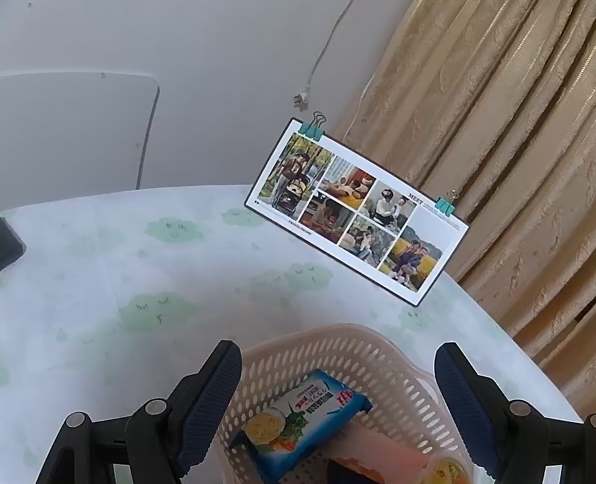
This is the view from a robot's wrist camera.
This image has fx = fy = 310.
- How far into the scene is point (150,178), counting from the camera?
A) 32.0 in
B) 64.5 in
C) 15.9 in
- A
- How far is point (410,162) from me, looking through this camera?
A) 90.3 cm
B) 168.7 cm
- A
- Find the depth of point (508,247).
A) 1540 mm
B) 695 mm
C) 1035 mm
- B
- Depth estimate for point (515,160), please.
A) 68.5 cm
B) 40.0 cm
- A
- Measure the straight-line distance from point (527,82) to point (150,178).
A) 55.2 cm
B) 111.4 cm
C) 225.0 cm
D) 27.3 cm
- B
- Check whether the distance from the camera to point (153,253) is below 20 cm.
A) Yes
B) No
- B
